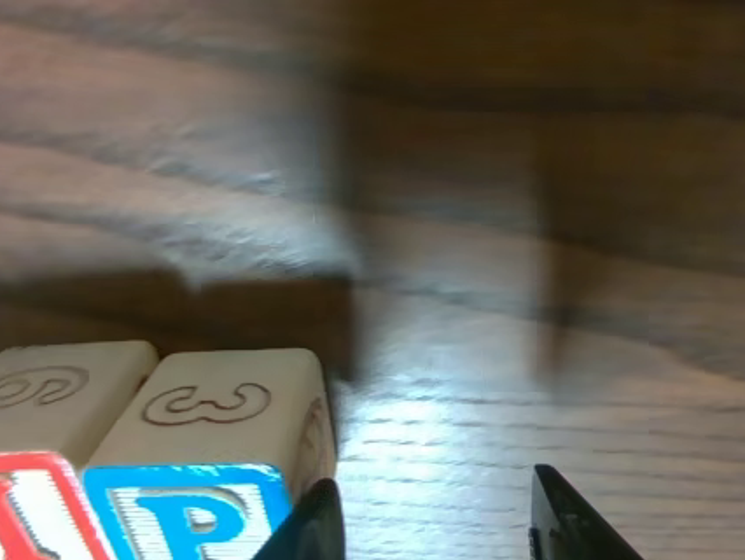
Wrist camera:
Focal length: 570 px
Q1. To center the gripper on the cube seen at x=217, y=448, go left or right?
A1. left

